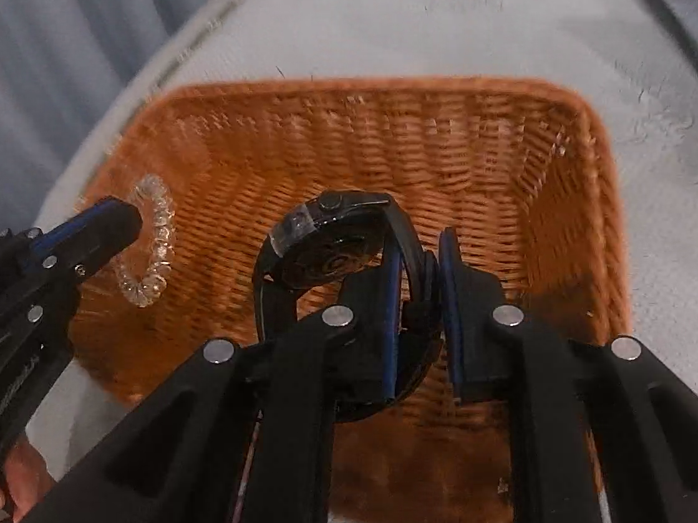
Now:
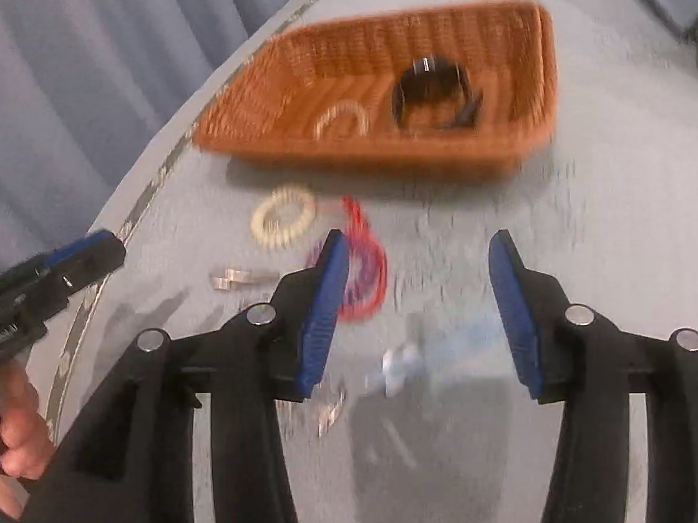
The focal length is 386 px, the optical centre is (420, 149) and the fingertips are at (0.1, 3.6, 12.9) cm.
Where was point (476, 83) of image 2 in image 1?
[457, 219]
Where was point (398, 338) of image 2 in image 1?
out of view
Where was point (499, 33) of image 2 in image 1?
[501, 133]
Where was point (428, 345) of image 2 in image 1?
out of view
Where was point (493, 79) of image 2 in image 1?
[485, 214]
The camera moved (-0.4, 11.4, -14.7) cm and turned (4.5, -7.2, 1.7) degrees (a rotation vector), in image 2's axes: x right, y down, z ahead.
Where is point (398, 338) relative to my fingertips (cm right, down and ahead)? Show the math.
Match in image 1: out of view, so can't triangulate
Depth ≈ 19.4 cm
Right of the camera ≈ -1.3 cm
Down from the camera ≈ 10.4 cm
From the fingertips = (right, down, depth) − fingertips = (-1.3, 10.4, 19.4) − (0.1, 3.6, 12.9) = (-1.4, 6.8, 6.5) cm
Between the fingers? no
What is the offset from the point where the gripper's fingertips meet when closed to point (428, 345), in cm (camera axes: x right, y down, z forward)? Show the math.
Match in image 1: out of view, so can't triangulate
Depth ≈ 18.8 cm
Right of the camera ≈ 0.4 cm
Down from the camera ≈ 10.5 cm
From the fingertips = (right, down, depth) − fingertips = (0.4, 10.5, 18.8) − (0.1, 3.6, 12.9) = (0.3, 6.9, 5.9) cm
Between the fingers? no
